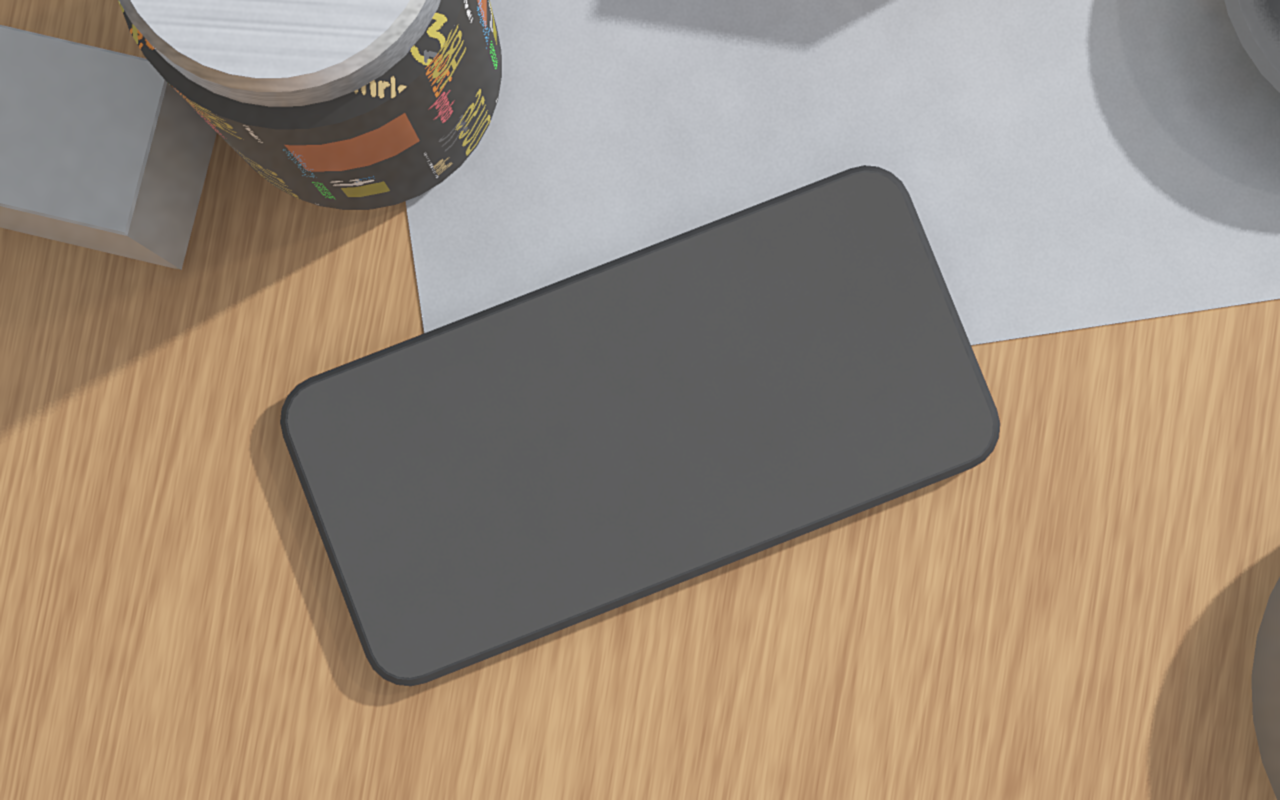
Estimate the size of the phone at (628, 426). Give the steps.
True size ≈ 15.1 cm
Edges: (325, 546), (952, 300)
Apparent size = √((952 − 325)² + (546 − 300)²) = 674 px
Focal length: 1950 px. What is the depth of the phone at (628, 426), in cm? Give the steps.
Distance from the camera = focal length × true size ÷ apparent size = 1950 × 15.1 ÷ 674 = 43.7 cm
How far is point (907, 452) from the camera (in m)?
0.437
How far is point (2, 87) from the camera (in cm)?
40.3
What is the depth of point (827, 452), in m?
0.437
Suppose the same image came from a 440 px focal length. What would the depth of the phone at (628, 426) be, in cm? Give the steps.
Distance from the camera = focal length × true size ÷ apparent size = 440 × 15.1 ÷ 674 = 9.9 cm
